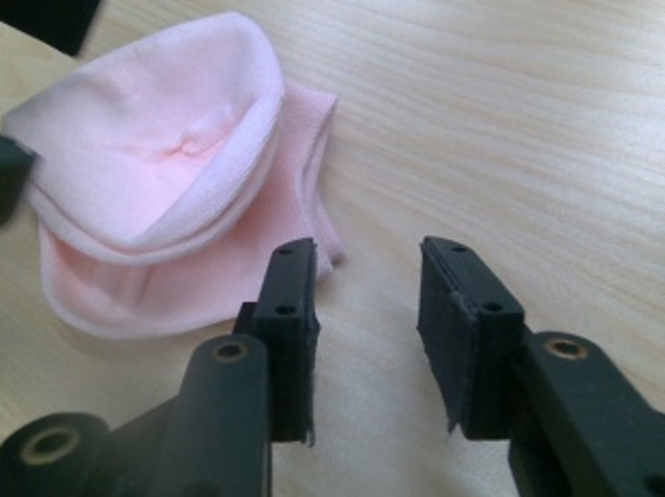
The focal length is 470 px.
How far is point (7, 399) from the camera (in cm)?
11.5
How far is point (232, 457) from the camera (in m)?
0.048
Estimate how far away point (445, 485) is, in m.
0.100
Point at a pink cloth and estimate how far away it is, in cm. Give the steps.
Position in the image: (179, 138)
Endpoints: (39, 214), (324, 142)
Apparent size = √((324 − 39)² + (214 − 142)²) = 294 px
Actual size ≈ 8.3 cm
Distance from the camera = focal length × actual size / apparent size = 470 × 8.3 / 294 = 13.3 cm
